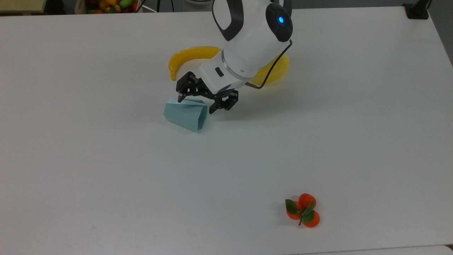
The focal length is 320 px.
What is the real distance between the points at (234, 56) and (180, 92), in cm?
21.8
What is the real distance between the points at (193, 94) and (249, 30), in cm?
24.2
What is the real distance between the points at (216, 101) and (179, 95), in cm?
9.2
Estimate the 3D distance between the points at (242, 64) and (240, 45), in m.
0.040
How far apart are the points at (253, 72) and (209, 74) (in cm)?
9.1
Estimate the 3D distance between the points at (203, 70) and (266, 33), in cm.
14.9
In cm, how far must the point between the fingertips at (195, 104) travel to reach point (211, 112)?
4.7
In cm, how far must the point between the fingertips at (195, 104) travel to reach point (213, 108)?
4.9
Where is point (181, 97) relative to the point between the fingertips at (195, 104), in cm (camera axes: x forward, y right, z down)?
-3.9, -3.3, -1.6
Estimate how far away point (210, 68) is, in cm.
63.7
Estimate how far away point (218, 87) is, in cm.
63.4
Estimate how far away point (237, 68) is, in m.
0.633
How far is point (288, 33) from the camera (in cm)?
57.6
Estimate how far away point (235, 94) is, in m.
0.782
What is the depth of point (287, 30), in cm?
57.3
